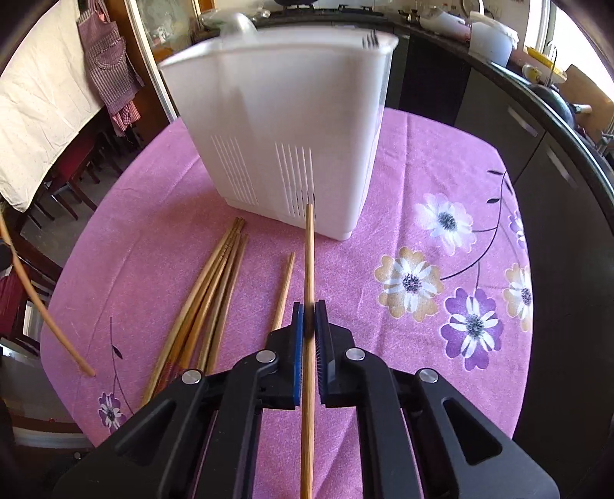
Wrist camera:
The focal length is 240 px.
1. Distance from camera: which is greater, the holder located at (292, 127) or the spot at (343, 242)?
Looks like the spot at (343, 242).
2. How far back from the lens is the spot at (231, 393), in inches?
I'd say 2.4 inches.
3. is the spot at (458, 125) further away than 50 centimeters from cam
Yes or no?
Yes.
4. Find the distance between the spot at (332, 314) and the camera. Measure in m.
Roughly 0.174 meters.
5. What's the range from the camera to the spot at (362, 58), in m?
0.067 meters.
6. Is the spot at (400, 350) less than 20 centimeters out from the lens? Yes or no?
Yes.
